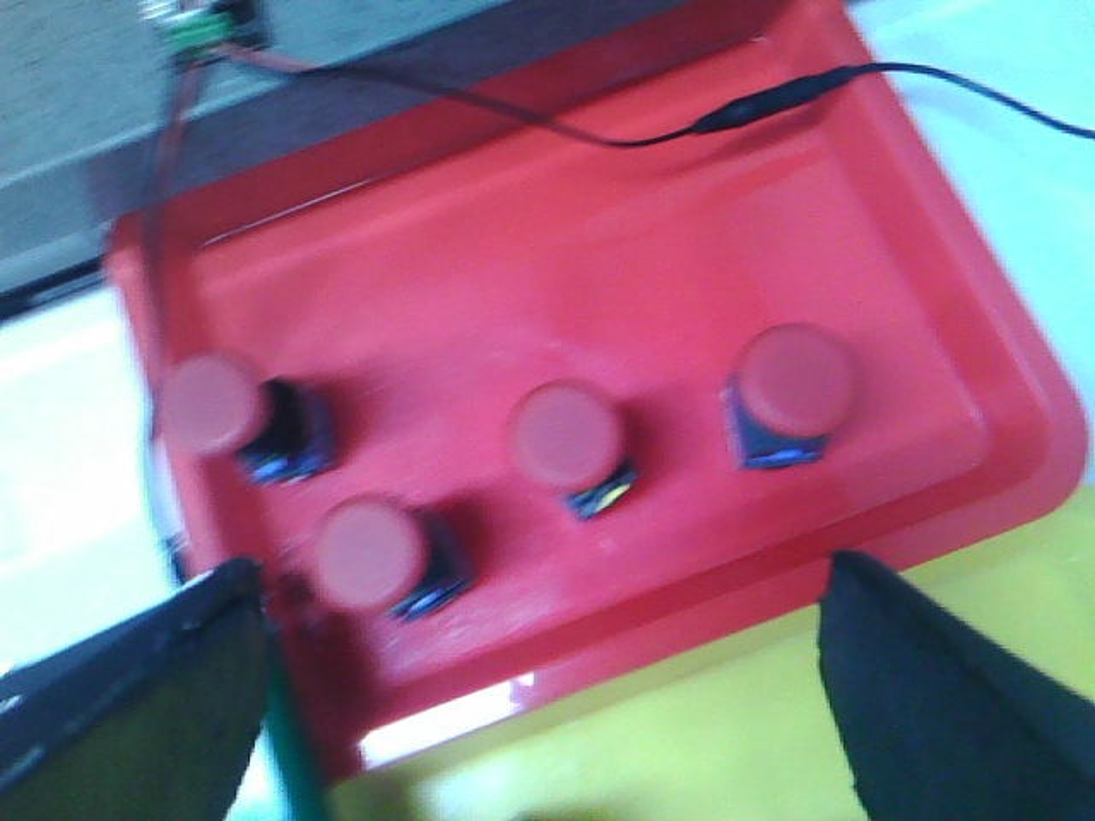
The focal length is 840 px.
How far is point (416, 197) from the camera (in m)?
0.384
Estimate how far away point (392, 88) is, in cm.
31.6
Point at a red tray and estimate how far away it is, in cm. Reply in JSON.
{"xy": [526, 260], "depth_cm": 37.2}
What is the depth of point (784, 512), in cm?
33.4
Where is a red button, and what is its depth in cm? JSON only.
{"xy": [796, 372], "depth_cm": 27.0}
